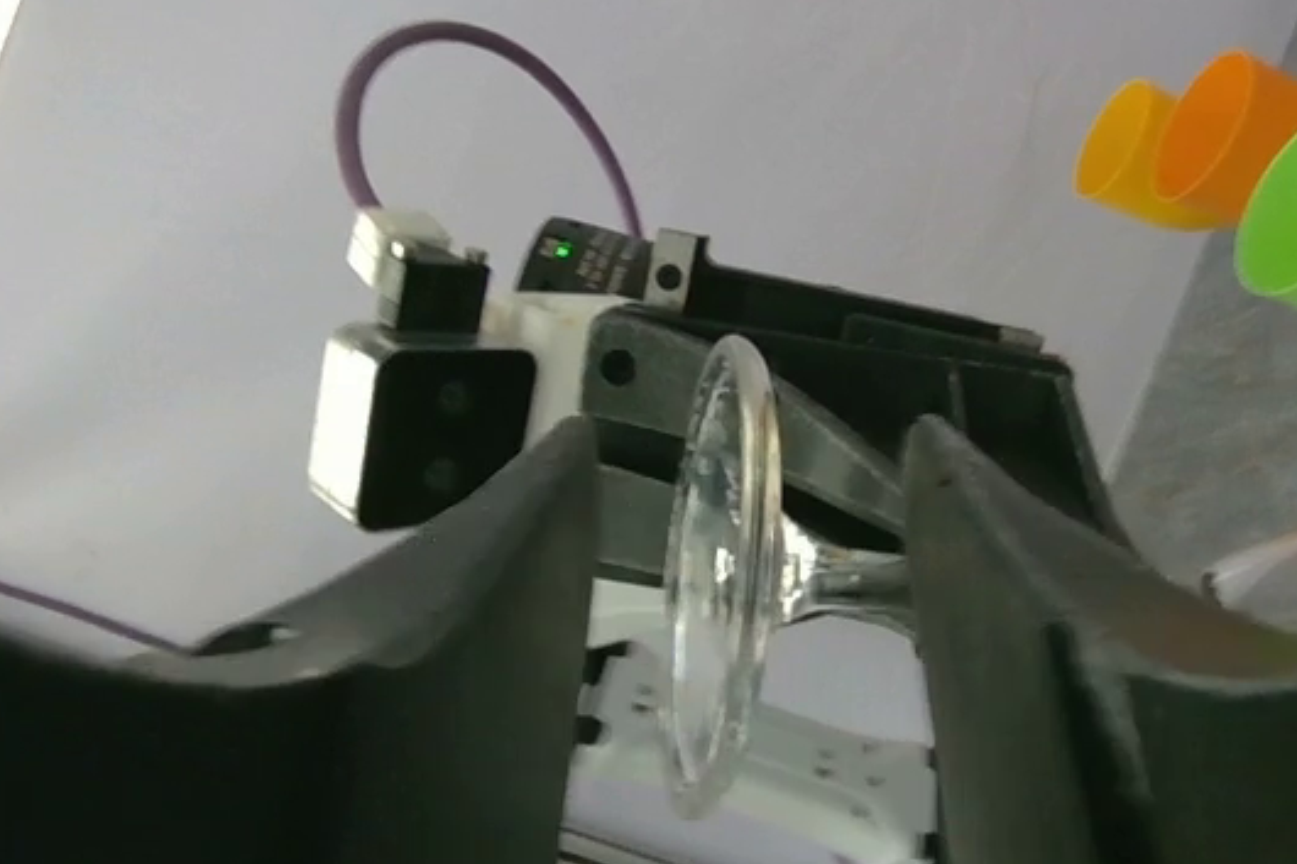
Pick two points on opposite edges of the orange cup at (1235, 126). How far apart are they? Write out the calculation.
Actual size ≈ 8.3 cm
Edges: (1173, 202), (1281, 72)
Apparent size = √((1281 - 1173)² + (202 - 72)²) = 169 px
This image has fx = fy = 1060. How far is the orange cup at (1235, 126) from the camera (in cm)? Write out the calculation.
Depth = focal length · actual size / apparent size = 1060 · 8.3 / 169 = 52.1 cm
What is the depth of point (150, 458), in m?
0.843
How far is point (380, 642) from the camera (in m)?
0.072
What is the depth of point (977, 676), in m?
0.070
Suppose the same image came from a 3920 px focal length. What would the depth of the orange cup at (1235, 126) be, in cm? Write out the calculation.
Depth = focal length · actual size / apparent size = 3920 · 8.3 / 169 = 192.5 cm
